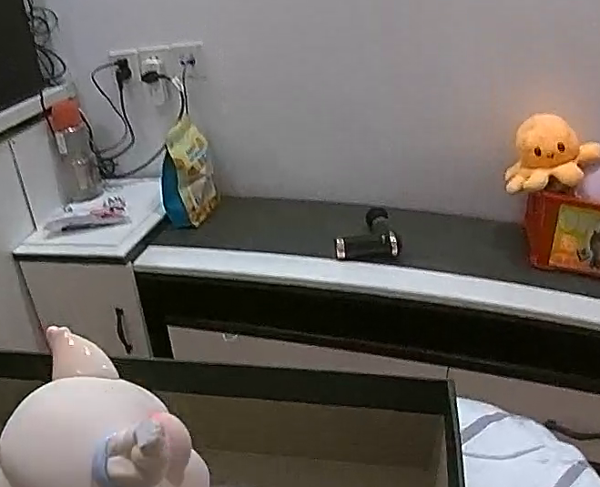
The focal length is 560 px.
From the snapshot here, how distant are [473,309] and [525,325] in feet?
0.341

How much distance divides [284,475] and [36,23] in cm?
139.7

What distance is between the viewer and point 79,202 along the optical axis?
4.287 ft

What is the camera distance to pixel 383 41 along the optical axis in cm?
115.1

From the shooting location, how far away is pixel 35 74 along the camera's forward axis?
1234 mm

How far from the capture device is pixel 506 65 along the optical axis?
1.109 m

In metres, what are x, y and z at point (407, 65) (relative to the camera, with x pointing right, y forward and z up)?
(0.240, 1.163, 0.389)

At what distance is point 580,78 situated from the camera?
107.3 centimetres

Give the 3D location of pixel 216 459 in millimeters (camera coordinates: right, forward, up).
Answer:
(-39, 250, -102)

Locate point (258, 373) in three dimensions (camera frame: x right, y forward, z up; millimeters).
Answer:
(-18, 240, -57)

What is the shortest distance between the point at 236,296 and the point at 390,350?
31.0 cm

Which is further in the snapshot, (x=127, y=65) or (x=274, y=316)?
(x=127, y=65)

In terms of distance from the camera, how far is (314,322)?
105.1cm

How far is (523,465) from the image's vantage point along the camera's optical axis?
25.0 centimetres

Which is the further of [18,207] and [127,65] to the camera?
[127,65]

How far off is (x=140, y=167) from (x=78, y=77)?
288 mm

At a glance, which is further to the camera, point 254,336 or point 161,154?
point 161,154

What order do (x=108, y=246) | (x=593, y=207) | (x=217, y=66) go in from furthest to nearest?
(x=217, y=66) > (x=108, y=246) > (x=593, y=207)

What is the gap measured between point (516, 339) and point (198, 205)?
28.46 inches

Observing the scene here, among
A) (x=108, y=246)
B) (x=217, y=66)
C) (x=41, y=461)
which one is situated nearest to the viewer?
(x=41, y=461)

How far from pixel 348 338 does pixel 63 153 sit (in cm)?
79.9

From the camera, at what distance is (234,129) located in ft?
4.310

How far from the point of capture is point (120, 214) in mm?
1164
